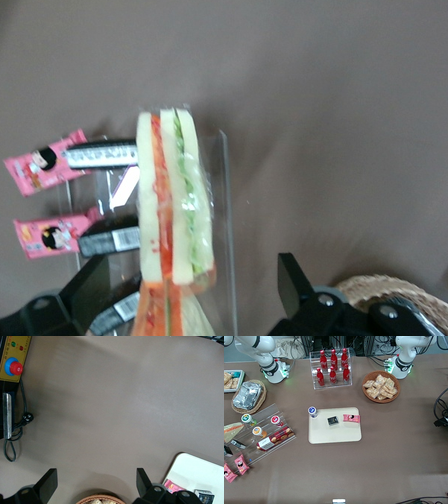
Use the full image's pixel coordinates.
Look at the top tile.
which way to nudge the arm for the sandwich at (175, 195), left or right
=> left
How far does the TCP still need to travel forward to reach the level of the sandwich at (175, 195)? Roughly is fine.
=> 6 cm
